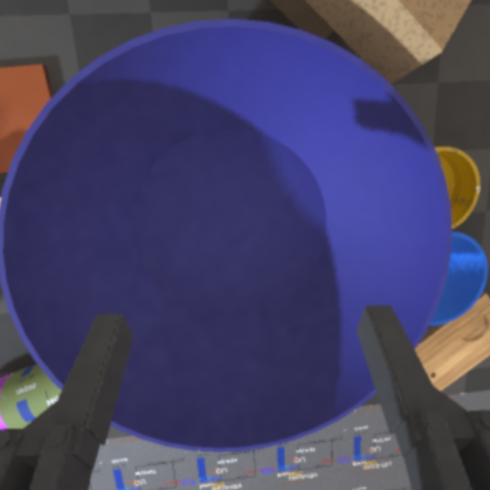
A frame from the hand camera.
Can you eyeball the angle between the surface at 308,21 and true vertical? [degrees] Around 0°.
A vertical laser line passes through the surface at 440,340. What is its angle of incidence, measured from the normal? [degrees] Around 1°.
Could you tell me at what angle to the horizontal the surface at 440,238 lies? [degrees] Around 83°.
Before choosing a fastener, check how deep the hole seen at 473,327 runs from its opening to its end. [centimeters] Around 0.4 cm.
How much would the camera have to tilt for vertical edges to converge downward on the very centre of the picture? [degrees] Around 19°.
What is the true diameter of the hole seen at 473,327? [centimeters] Around 2.8 cm.
